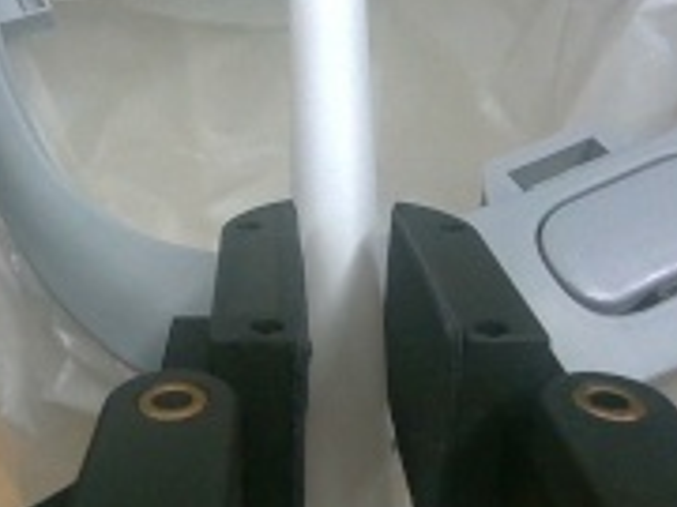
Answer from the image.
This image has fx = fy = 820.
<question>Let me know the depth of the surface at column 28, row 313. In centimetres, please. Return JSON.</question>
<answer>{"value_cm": 15}</answer>
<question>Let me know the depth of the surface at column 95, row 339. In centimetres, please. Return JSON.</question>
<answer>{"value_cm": 13}</answer>
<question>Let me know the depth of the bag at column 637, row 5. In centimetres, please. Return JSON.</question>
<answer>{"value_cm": 22}</answer>
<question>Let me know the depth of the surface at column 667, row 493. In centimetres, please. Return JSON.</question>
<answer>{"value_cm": 6}</answer>
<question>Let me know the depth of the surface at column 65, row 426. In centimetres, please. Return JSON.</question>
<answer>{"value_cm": 14}</answer>
